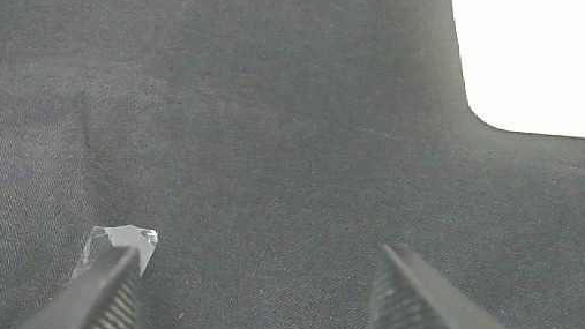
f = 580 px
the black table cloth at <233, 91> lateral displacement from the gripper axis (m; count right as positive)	-0.01
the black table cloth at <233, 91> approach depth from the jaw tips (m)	0.27
